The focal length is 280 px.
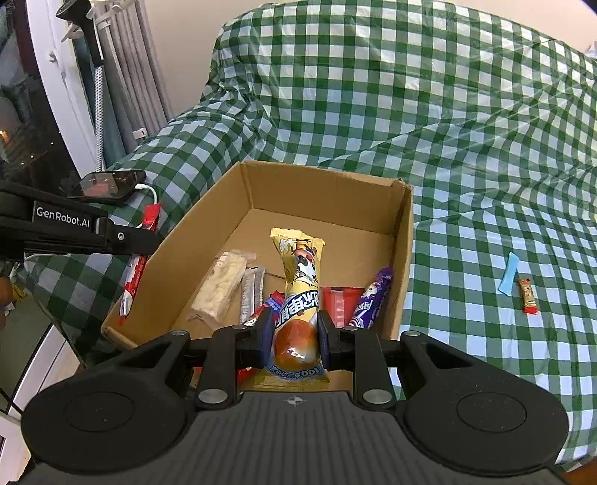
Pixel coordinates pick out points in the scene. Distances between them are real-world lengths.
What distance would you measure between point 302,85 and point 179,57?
0.584 meters

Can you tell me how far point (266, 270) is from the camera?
41.5 cm

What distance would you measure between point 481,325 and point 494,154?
0.414 meters

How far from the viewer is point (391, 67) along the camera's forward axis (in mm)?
516

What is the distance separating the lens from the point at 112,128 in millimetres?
712

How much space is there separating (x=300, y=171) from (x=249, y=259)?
159 mm

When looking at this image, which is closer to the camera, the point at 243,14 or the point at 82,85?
the point at 243,14

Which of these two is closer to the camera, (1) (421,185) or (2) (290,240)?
(2) (290,240)

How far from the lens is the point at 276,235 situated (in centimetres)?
17.6

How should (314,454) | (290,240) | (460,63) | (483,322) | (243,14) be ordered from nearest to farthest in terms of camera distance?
1. (314,454)
2. (290,240)
3. (483,322)
4. (460,63)
5. (243,14)

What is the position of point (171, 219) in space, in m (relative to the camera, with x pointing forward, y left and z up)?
(0.436, 0.209, 0.051)

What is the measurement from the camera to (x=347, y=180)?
40.6cm

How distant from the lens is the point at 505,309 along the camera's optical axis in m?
0.343

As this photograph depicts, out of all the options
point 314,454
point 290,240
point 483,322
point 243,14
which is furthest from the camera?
point 243,14

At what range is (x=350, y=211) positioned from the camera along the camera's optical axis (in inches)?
17.50

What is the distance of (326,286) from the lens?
1.227 feet

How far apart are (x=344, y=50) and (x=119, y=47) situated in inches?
29.10

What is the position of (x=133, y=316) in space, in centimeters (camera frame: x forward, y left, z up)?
(28.5, 19.2, -7.9)

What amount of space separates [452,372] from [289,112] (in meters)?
0.699

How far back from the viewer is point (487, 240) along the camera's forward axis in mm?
444

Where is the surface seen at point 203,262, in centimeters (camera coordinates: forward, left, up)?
(41.0, 14.1, -1.8)

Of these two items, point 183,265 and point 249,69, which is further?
point 249,69

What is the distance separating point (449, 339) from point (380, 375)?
33.7 cm
